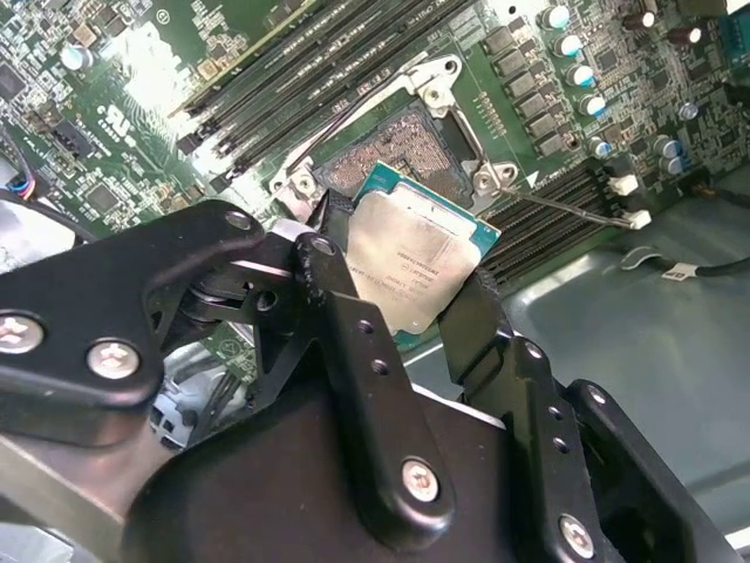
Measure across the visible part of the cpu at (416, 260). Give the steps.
Physical size ≈ 4.3 cm
Edge pixels: (352, 209), (456, 292)
Size in the image = sqrt((456 - 352)^2 + (292 - 209)^2) = 133 px
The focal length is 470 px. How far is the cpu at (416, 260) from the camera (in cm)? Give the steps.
Distance = focal length * physical size / size in the image = 470 * 4.3 / 133 = 15.2 cm
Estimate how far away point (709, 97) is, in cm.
20.9
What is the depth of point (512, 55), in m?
0.192
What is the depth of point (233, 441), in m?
0.065
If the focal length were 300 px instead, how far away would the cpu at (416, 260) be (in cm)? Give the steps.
Distance = focal length * physical size / size in the image = 300 * 4.3 / 133 = 9.7 cm
